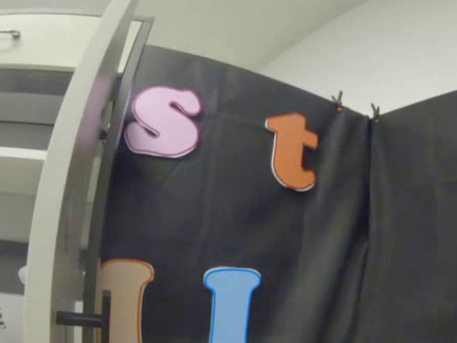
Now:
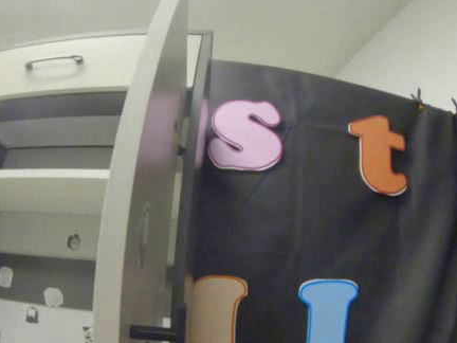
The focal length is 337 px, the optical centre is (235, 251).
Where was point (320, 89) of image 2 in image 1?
[243, 83]
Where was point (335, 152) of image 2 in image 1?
[250, 146]
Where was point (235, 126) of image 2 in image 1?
[155, 112]
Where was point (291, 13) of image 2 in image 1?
[230, 5]
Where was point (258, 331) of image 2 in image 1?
[163, 316]
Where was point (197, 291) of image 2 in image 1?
[104, 274]
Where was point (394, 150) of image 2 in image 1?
[306, 148]
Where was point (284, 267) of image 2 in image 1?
[190, 254]
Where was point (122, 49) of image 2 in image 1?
[61, 28]
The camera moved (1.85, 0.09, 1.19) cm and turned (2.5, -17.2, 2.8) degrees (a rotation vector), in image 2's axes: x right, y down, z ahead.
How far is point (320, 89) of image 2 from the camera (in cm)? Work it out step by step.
Same point in image 1: (243, 83)
Lens distortion: too large to triangulate
Depth by eye ≈ 92.0 cm
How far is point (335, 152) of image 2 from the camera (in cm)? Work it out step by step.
Same point in image 1: (250, 146)
Lens distortion: too large to triangulate
Depth by eye ≈ 85.8 cm
